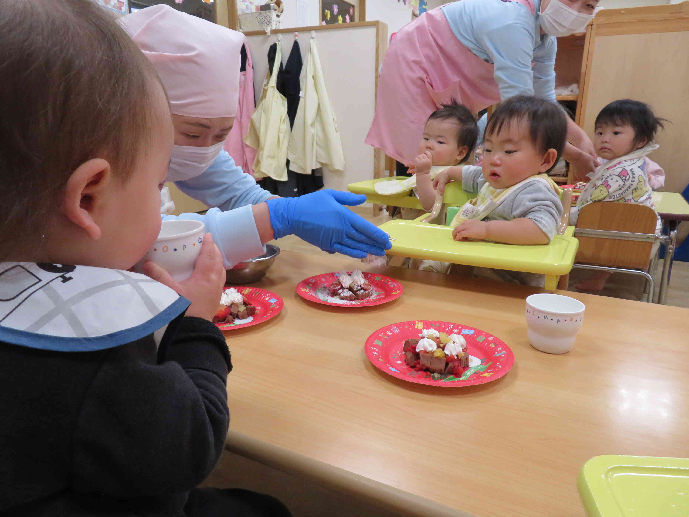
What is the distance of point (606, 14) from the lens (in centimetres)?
335

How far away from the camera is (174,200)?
3.68 m

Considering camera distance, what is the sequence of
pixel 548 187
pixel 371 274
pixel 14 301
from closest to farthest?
pixel 14 301, pixel 371 274, pixel 548 187

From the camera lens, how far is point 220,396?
1.51 feet

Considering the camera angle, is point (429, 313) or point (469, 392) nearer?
point (469, 392)

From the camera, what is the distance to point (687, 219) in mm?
1990

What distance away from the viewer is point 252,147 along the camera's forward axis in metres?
3.83

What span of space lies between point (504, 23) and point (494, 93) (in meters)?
0.45

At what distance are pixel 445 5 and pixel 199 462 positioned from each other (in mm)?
2223

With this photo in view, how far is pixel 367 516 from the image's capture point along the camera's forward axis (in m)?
1.12

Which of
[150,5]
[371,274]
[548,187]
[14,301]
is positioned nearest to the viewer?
[14,301]

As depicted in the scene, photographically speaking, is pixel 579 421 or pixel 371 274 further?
pixel 371 274

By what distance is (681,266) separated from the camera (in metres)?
3.24

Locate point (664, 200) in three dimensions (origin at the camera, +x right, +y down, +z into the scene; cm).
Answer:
(168, -30, 243)

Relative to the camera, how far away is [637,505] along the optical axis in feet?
1.08

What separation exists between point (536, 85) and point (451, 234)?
1.40 meters

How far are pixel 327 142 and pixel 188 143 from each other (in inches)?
111

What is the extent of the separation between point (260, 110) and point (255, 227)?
3.02m

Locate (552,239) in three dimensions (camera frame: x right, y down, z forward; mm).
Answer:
(526, -49, 1166)

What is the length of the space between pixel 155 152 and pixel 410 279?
0.75 m

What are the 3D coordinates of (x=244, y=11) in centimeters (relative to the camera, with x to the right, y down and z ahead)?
(-85, -210, 392)

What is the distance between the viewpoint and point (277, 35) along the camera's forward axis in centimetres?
373

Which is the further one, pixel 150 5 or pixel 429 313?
pixel 150 5
